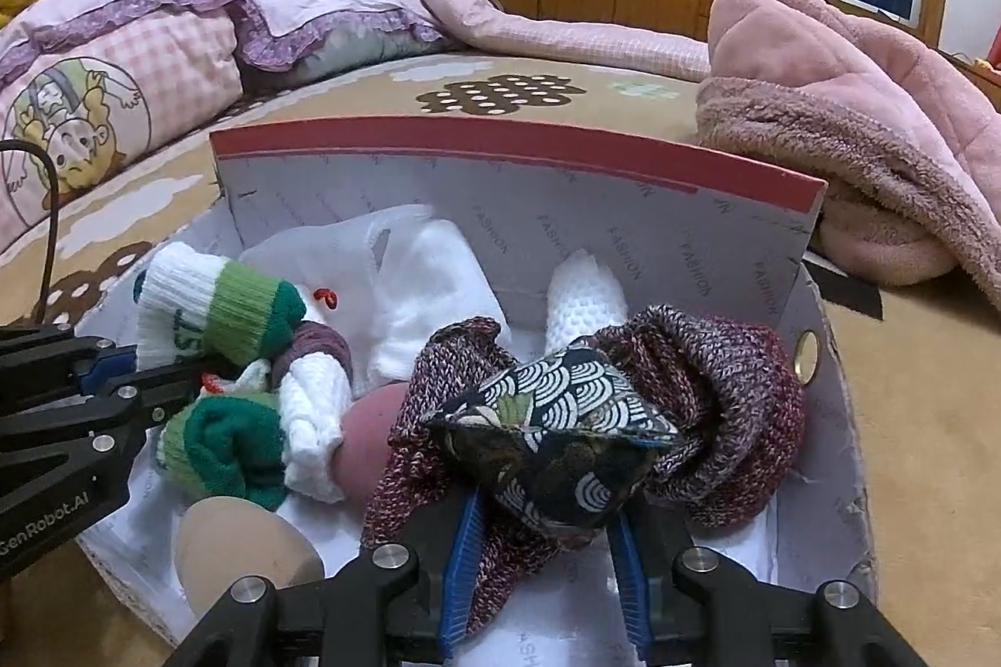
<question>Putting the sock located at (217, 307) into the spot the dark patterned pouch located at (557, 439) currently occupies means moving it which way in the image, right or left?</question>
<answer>Right.</answer>
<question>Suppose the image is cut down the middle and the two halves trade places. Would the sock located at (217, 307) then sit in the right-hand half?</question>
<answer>Yes.</answer>
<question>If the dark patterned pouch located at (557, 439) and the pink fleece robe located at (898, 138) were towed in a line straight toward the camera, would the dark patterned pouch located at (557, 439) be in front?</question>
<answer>Yes.</answer>
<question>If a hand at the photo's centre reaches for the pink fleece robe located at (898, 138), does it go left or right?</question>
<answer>Right.</answer>
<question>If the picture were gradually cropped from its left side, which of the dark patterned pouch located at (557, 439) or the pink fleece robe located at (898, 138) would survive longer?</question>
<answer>The pink fleece robe.</answer>
